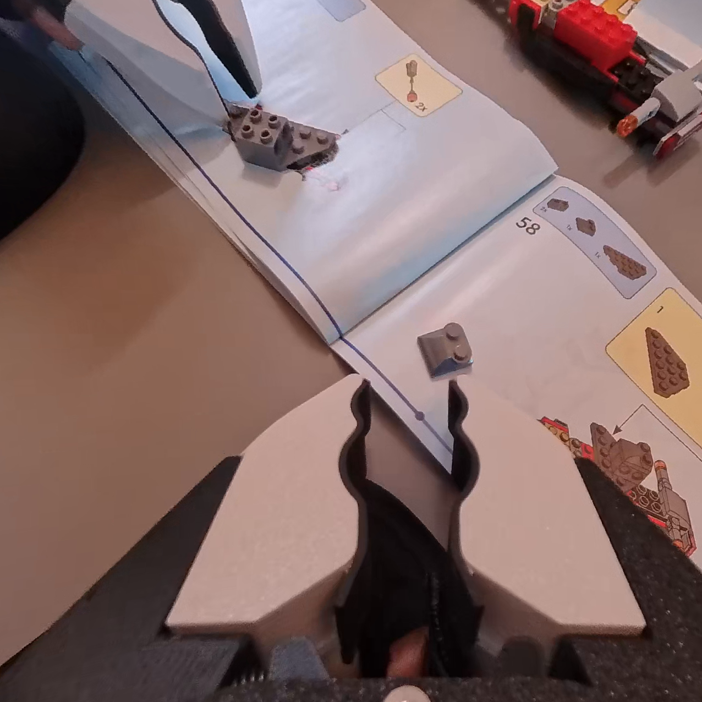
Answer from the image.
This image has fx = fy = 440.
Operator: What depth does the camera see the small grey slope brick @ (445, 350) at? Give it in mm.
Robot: approximately 165mm
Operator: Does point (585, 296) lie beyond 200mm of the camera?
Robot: no
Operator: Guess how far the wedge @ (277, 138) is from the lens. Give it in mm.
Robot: approximately 200mm
